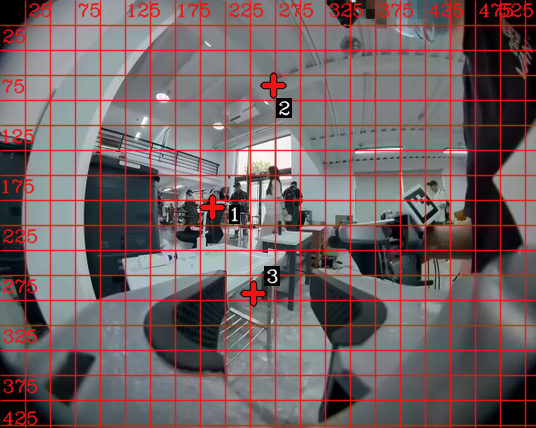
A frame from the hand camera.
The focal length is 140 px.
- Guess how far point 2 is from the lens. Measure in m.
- around 1.36 m
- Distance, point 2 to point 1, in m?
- around 1.93 m
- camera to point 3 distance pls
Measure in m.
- around 1.44 m
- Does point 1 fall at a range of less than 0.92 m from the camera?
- no
